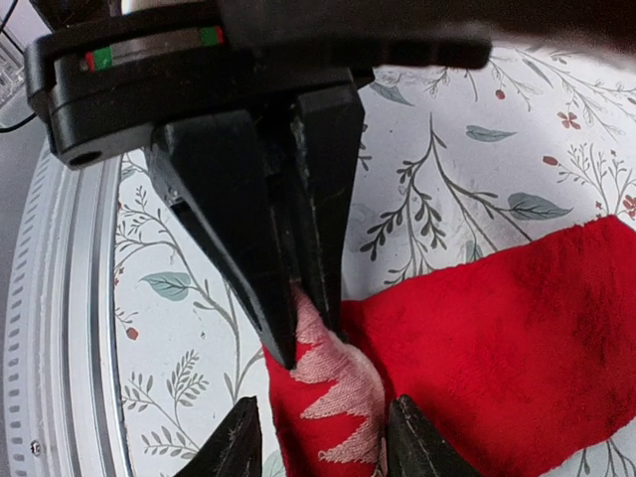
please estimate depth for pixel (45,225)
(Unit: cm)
20.5 cm.

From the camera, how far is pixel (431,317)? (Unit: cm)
11.0 cm.

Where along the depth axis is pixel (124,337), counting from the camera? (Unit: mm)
147 mm.

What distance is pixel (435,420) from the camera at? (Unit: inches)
3.8 in.

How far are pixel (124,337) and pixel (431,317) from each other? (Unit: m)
0.144 m.

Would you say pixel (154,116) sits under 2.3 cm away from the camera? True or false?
False.

